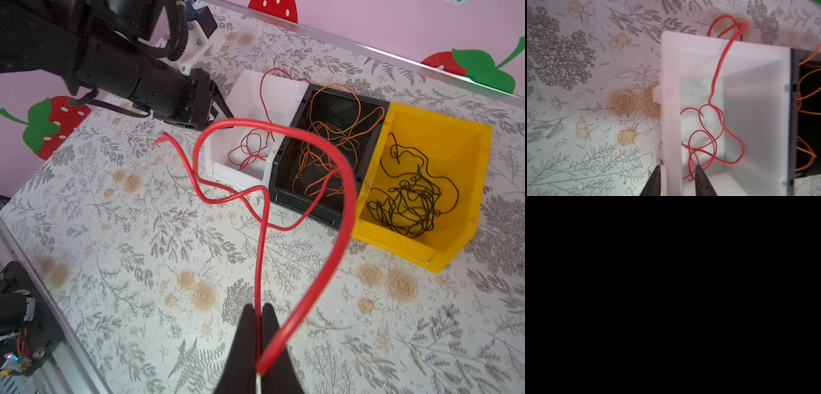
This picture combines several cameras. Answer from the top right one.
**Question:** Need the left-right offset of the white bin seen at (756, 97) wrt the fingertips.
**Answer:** Right by 9.0 centimeters

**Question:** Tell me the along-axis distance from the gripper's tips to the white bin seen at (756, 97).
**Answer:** 5.6 centimeters

